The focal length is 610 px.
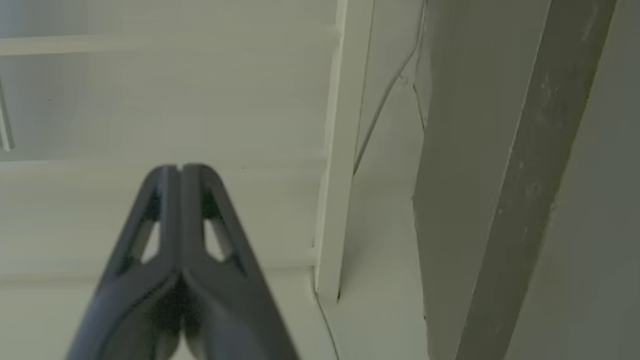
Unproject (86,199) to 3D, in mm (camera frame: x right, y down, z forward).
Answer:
(-406, 39, 1022)

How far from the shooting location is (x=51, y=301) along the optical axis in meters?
0.97

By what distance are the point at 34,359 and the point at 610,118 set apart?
0.87 metres

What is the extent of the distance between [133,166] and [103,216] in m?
0.10

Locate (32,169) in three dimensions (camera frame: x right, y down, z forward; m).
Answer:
(-0.425, -0.012, 0.849)

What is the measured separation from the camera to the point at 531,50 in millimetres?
740

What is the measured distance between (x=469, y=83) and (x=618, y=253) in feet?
0.89

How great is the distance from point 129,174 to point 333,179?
367 millimetres

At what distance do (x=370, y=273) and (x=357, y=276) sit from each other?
0.85 inches

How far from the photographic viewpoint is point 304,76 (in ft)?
3.51

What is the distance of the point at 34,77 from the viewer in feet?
3.13

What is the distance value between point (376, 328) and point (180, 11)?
61.5 cm

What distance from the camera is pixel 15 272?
93.7cm

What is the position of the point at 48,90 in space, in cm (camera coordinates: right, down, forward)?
(-46.0, -15.3, 97.2)

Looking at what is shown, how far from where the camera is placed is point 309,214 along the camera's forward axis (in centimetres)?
106.3

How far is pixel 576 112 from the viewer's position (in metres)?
0.78

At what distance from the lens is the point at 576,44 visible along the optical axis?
73.2 cm

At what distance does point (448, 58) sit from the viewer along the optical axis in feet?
3.08
